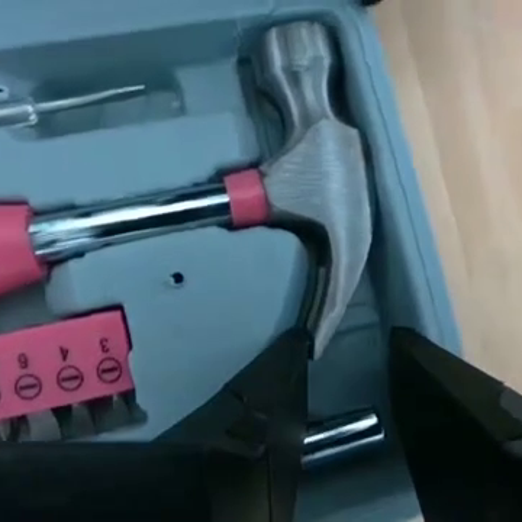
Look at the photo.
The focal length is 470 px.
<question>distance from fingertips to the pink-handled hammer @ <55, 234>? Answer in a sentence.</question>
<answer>The pink-handled hammer @ <55, 234> sits 6.8 centimetres from the gripper's fingertips.</answer>
